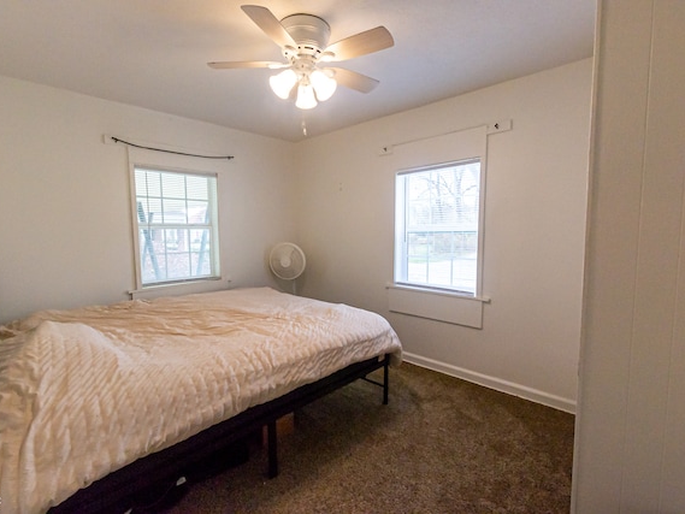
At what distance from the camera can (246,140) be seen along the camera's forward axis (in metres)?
3.72

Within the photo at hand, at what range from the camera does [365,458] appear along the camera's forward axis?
1.88m

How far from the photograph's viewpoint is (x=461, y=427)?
2189 mm

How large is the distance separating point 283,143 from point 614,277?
389 cm

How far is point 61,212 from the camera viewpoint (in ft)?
8.23

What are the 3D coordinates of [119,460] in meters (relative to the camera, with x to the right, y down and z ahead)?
(-0.82, 0.75, 1.14)

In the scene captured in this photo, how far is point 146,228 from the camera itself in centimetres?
304

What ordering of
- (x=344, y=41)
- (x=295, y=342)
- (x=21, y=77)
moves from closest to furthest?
(x=344, y=41) → (x=295, y=342) → (x=21, y=77)

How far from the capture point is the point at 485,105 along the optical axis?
264 cm

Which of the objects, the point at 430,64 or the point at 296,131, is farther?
the point at 296,131

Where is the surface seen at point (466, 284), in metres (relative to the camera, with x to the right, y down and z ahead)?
(1.12, 0.25, 2.93)

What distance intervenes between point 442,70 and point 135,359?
266 cm

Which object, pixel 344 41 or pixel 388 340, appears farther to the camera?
pixel 388 340

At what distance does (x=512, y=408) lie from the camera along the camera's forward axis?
243 centimetres

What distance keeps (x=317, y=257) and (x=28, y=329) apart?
275 centimetres

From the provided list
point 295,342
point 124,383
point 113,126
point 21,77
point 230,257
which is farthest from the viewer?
point 230,257

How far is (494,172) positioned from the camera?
8.66 ft

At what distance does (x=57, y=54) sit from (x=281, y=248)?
2.42 meters

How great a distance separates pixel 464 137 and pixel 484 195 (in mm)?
530

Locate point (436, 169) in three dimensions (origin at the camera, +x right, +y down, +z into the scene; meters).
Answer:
(0.87, -0.82, 3.02)

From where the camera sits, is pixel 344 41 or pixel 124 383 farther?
pixel 344 41

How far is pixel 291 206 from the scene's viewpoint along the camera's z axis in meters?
4.24

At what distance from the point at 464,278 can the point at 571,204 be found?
3.26ft
